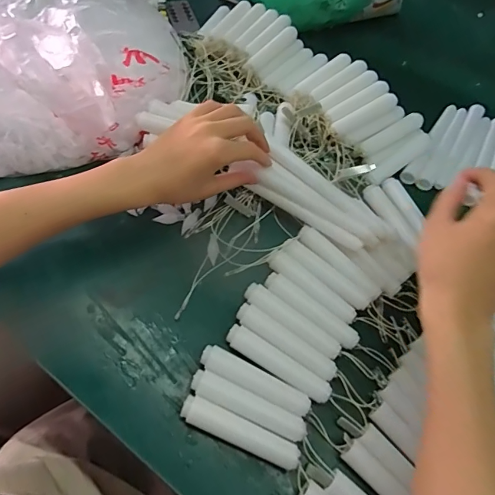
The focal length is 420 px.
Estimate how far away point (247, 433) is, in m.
0.299
